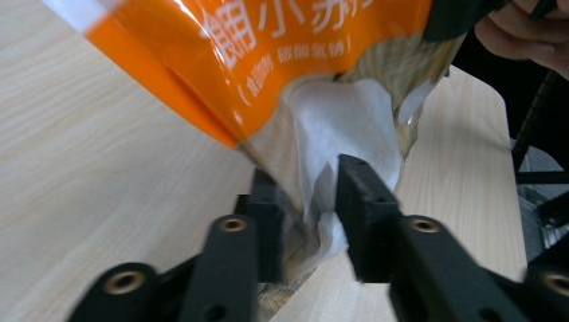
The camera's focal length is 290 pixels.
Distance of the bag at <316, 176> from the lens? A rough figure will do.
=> Around 9 centimetres.
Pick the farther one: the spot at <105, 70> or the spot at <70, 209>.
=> Probably the spot at <105, 70>.
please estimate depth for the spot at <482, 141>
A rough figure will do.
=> Its depth is about 26 centimetres.
